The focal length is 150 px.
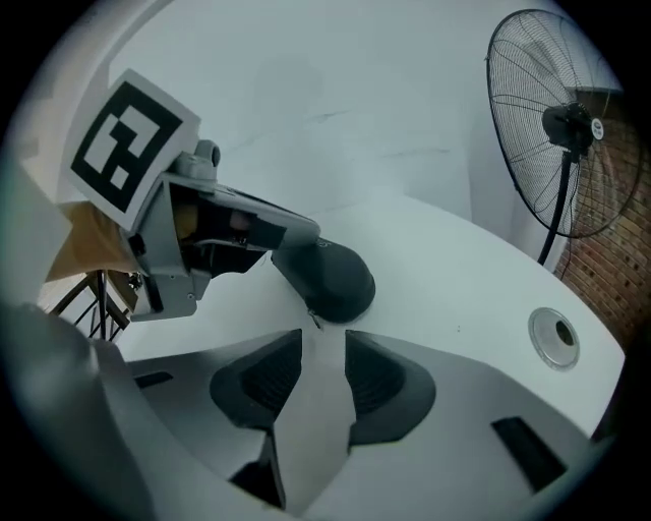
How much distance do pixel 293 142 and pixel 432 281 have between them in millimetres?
486

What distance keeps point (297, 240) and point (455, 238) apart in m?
0.25

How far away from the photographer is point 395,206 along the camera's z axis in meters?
0.40

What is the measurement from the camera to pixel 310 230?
0.14 metres

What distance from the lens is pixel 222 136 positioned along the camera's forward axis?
0.36 m

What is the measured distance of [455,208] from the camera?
1.570 feet

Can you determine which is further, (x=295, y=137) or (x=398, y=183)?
(x=398, y=183)

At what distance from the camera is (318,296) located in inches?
5.18

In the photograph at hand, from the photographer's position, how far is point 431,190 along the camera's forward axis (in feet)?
1.49

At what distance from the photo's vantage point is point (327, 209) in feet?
1.62

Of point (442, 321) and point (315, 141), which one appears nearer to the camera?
point (442, 321)

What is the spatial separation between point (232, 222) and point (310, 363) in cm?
13.0

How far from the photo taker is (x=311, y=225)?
14.0 cm

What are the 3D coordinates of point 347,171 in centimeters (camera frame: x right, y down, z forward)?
(6.7, -26.4, 43.3)

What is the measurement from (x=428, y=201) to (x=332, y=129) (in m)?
0.41

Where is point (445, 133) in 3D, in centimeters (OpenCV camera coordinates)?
(39.9, -41.3, 34.9)

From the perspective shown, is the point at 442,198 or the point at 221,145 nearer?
the point at 221,145
